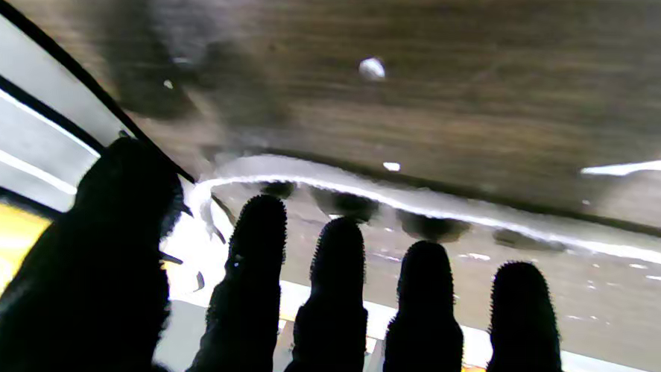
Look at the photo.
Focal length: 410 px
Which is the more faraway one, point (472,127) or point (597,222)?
Point (597,222), by depth.

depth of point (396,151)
Roughly 10.4 cm from the viewpoint.

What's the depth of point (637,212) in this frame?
It's roughly 10.1 cm from the lens.

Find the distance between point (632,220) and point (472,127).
Close to 5.5 cm.

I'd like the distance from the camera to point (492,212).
Roughly 11.8 cm.

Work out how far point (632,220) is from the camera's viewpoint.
10.5 cm, roughly.

